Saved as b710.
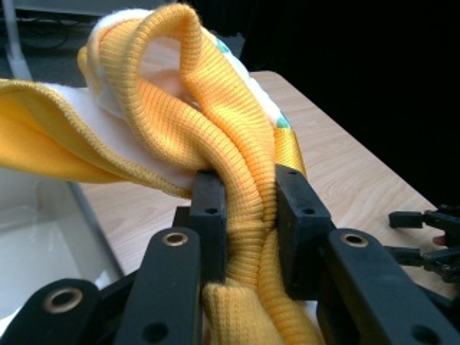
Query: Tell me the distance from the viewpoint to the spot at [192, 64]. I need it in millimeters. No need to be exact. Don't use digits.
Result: Ninety millimetres.
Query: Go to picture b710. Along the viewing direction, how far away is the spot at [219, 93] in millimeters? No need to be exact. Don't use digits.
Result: Ninety-four millimetres.
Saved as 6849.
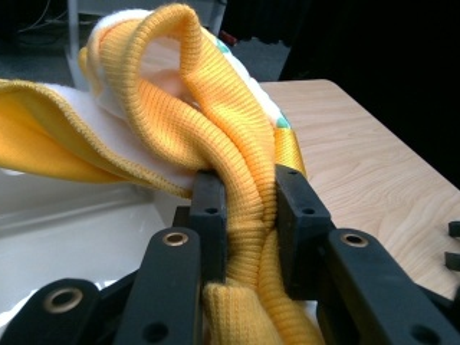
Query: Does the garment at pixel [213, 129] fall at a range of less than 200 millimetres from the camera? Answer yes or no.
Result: Yes.
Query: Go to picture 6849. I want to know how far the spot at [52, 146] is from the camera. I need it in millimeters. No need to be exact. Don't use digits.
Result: One hundred seven millimetres.
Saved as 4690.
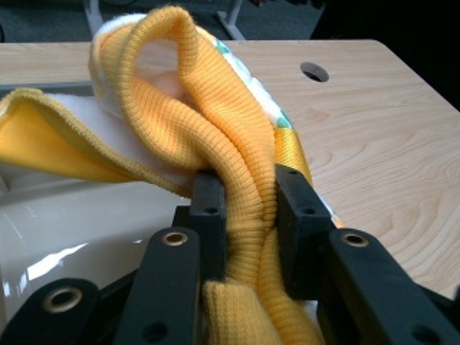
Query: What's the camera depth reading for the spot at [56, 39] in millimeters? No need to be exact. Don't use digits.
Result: One thousand three hundred thirty-five millimetres.
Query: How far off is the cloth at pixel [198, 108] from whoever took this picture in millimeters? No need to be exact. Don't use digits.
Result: Ninety-seven millimetres.
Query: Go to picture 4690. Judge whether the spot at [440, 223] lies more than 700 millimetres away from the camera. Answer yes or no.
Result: No.
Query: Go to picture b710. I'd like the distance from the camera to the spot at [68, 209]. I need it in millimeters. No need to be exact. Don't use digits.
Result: Two hundred forty-five millimetres.
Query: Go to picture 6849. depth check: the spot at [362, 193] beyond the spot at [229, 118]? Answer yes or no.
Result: Yes.
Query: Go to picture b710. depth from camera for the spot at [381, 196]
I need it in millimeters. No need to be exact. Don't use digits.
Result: Four hundred ninety-four millimetres.
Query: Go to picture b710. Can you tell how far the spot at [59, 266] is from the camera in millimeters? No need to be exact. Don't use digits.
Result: Two hundred sixty-three millimetres.
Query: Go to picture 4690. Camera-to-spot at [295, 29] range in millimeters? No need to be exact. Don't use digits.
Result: Two thousand seventy-three millimetres.
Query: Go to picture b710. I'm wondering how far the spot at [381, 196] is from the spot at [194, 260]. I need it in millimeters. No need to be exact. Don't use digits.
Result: Four hundred ninety-six millimetres.
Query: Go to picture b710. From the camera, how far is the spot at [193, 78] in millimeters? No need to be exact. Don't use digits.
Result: Ninety-one millimetres.
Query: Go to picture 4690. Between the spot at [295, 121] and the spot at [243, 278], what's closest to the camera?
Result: The spot at [243, 278].
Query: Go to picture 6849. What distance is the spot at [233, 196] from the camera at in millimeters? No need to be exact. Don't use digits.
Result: Ninety-two millimetres.
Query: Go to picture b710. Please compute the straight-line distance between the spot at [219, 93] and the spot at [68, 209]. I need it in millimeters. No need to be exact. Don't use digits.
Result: Two hundred four millimetres.
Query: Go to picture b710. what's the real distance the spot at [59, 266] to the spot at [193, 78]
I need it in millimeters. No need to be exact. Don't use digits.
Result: Two hundred forty-six millimetres.
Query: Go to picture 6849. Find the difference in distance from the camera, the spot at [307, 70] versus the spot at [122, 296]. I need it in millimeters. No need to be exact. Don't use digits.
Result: One thousand four hundred fourteen millimetres.
